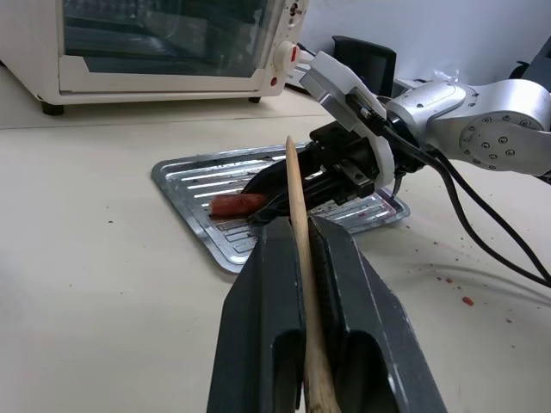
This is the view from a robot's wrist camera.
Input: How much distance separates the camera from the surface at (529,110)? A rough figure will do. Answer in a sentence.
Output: Looking through the camera, the surface at (529,110) is about 24 cm away.
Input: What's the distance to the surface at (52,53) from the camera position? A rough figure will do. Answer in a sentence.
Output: The camera's distance to the surface at (52,53) comes out to 29 cm.
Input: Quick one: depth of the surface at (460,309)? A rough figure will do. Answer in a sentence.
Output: The camera depth at the surface at (460,309) is 25 cm.
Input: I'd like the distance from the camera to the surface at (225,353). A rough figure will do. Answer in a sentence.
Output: From the lens, the surface at (225,353) is about 6 cm away.
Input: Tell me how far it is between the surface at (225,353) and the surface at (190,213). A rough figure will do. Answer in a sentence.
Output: The straight-line distance between the surface at (225,353) and the surface at (190,213) is 20 cm.
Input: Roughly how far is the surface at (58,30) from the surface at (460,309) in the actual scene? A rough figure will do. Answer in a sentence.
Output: In the real scene, the surface at (58,30) and the surface at (460,309) are separated by 39 cm, point to point.
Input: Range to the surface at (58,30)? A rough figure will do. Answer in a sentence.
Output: Seen from the camera, the surface at (58,30) lies at a depth of 28 cm.
